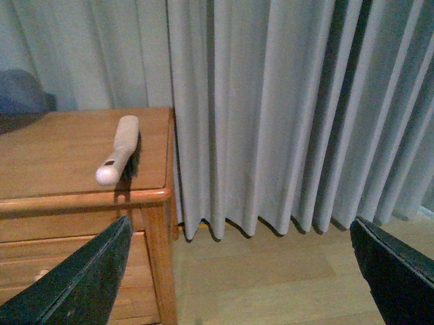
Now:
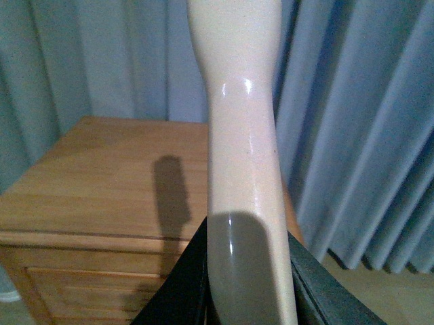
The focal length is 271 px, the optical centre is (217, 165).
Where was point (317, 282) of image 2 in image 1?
on the gripper
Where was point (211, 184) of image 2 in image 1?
moved
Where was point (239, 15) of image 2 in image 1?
out of view
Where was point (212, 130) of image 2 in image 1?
moved
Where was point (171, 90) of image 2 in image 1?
[217, 69]
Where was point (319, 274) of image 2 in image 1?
on the gripper
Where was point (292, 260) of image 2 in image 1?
on the gripper
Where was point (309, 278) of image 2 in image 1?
on the gripper
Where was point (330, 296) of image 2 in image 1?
on the gripper
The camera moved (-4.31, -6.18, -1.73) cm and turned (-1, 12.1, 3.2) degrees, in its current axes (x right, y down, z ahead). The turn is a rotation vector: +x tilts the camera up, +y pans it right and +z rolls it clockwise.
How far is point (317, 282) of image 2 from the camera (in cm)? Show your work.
In image 1: it moves with the camera, so can't triangulate
Depth: about 6.8 cm
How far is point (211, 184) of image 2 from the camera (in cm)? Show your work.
In image 1: it moved, so can't triangulate
Depth: about 8.2 cm
